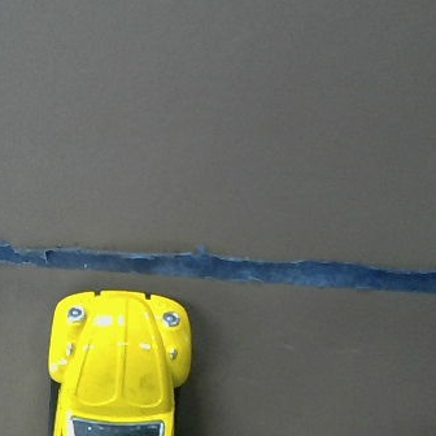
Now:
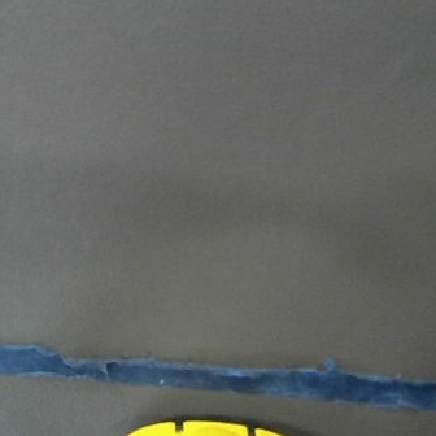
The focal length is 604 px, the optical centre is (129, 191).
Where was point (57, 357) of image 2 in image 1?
[10, 247]
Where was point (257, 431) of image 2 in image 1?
[152, 296]
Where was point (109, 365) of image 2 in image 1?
[47, 253]
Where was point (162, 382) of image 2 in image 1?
[86, 266]
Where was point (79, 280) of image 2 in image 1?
[28, 188]
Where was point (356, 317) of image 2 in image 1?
[217, 214]
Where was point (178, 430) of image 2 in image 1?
[96, 295]
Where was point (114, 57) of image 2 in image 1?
[57, 29]
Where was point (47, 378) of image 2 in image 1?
[1, 264]
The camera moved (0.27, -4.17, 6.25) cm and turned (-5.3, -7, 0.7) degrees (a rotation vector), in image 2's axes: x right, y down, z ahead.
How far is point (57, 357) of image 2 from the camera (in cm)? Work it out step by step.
Same point in image 1: (10, 247)
Lens distortion: small
With the camera's turn undone = (10, 247) rotated by (5.3, 7, -0.7) degrees = (86, 191)
Disparity in y = 191 - 357 = -166 px
Pixels from centre = 191 - 191 = 0 px
Depth = (focal length * move down - pixels from centre * move ahead) / disparity = (604 * (-4.17) - 0 * 6.25) / (-166) = (-2518.68 - 0) / (-166) = -2518.68 / (-166) = 15.2 cm
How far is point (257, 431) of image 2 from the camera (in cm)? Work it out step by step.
Same point in image 1: (152, 296)
Lens distortion: small
With the camera's turn undone = (152, 296) rotated by (5.3, 7, -0.7) degrees = (227, 239)
Disparity in y = 239 - 431 = -192 px
Pixels from centre = 239 - 191 = 48 px
Depth = (focal length * move down - pixels from centre * move ahead) / disparity = (604 * (-4.17) - 48 * 6.25) / (-192) = (-2518.68 - 300) / (-192) = -2818.68 / (-192) = 14.7 cm
